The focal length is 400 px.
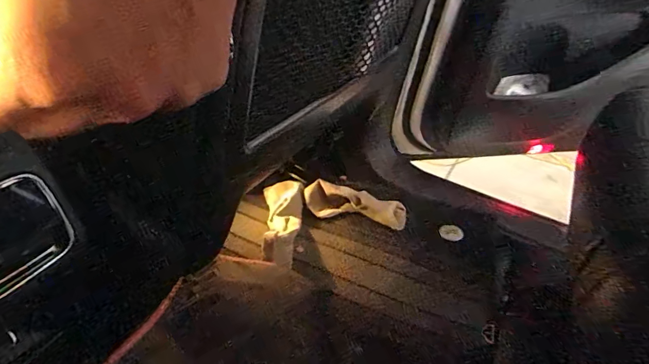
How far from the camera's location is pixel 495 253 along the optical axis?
72.9 centimetres

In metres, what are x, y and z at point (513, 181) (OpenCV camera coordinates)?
(0.834, -0.001, 1.783)

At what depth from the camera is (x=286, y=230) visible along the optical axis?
2.256 feet

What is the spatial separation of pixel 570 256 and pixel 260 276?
0.524m

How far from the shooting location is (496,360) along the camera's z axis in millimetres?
568

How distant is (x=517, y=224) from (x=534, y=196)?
1.083 metres

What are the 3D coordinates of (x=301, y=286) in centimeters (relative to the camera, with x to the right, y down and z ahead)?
(-3.5, 16.1, 62.5)

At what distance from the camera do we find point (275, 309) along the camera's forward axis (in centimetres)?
57.4

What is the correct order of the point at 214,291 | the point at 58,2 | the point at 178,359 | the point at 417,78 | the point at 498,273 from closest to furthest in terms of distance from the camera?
the point at 58,2 → the point at 178,359 → the point at 214,291 → the point at 498,273 → the point at 417,78

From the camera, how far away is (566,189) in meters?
1.736

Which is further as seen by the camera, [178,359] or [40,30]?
[178,359]

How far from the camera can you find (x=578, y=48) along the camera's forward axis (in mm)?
860

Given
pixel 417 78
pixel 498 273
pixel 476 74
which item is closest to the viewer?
pixel 498 273

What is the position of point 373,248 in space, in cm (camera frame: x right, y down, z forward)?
(8.8, 11.9, 72.3)

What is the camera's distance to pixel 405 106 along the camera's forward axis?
0.954m

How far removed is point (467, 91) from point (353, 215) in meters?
0.354

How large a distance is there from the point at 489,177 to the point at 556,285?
48.21 inches

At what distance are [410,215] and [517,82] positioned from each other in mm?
419

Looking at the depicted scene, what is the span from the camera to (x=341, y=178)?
0.868 metres

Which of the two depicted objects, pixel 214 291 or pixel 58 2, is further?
pixel 214 291

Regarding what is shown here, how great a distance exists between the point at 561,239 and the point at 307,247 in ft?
1.477

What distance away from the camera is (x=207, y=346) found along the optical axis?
0.490 metres

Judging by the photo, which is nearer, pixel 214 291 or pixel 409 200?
pixel 214 291
